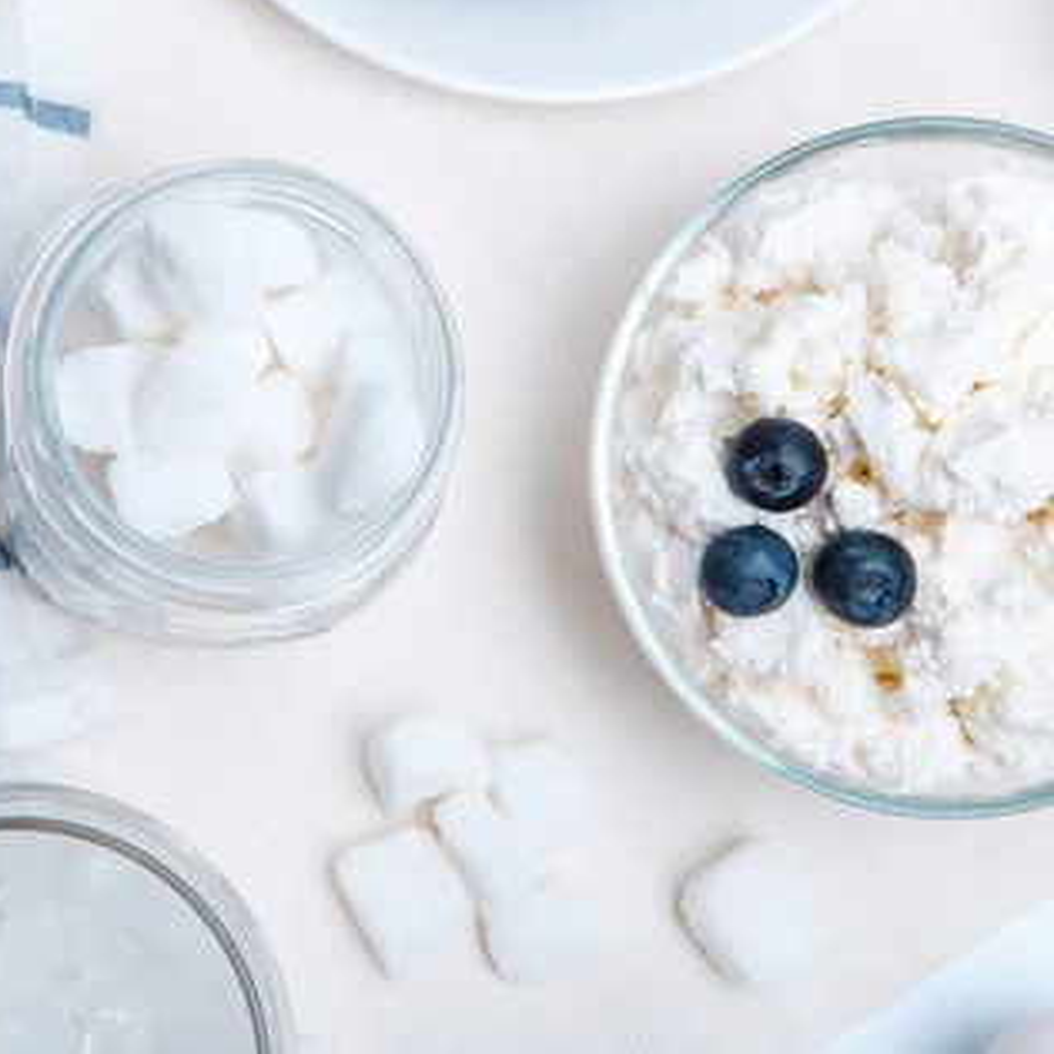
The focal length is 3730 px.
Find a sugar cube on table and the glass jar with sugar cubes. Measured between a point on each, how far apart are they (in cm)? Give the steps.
Sugar cube on table: at (754, 915), depth ≈ 60.2 cm
Glass jar with sugar cubes: at (222, 406), depth ≈ 57.1 cm
Gap in the image plane ≈ 12.0 cm
Depth gap = 60.2 − 57.1 = 3.1 cm
Straight-line distance = √(gap in the image plane² + depth gap²) = √(12.0² + 3.1²) = 12.4 cm
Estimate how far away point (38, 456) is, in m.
0.577
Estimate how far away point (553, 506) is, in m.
0.615
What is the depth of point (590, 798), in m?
0.608
